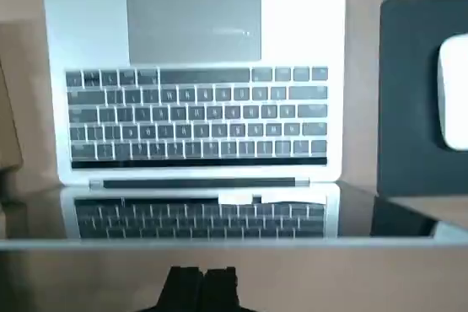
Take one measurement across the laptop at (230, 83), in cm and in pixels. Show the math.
True size ≈ 30.6 cm
Endpoints: (51, 83), (342, 83)
Apparent size = 342 − 51 = 291 px
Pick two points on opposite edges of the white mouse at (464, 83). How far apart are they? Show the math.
True size ≈ 11.4 cm
Endpoints: (464, 34), (464, 150)
Apparent size = 150 − 34 = 116 px
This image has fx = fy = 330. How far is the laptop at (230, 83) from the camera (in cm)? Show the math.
Distance = focal length × true size ÷ apparent size = 330 × 30.6 ÷ 291 = 34.7 cm
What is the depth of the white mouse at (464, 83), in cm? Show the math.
Distance = focal length × true size ÷ apparent size = 330 × 11.4 ÷ 116 = 32.4 cm
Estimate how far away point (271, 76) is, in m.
0.338
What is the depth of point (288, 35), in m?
0.332
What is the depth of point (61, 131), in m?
0.350
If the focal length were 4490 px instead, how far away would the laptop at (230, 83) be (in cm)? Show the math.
Distance = focal length × true size ÷ apparent size = 4490 × 30.6 ÷ 291 = 472.1 cm
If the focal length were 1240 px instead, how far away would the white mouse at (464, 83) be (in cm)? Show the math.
Distance = focal length × true size ÷ apparent size = 1240 × 11.4 ÷ 116 = 121.9 cm
